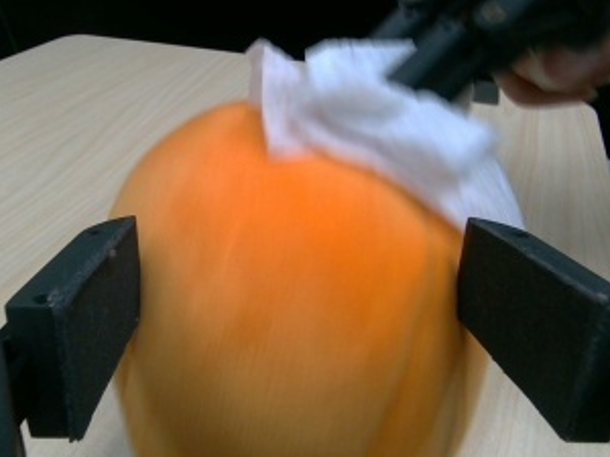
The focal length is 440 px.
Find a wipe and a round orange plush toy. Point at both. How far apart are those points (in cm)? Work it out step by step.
Wipe: at (340, 112), depth ~ 11.8 cm
Round orange plush toy: at (303, 354), depth ~ 9.7 cm
Gap in the image plane ~ 5.9 cm
Depth gap = 11.8 - 9.7 = 2.1 cm
Straight-line distance = sqrt(gap in the image plane**2 + depth gap**2) = sqrt(5.9**2 + 2.1**2) = 6.3 cm
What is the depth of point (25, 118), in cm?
38.1
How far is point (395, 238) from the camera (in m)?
0.106
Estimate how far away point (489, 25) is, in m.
0.123
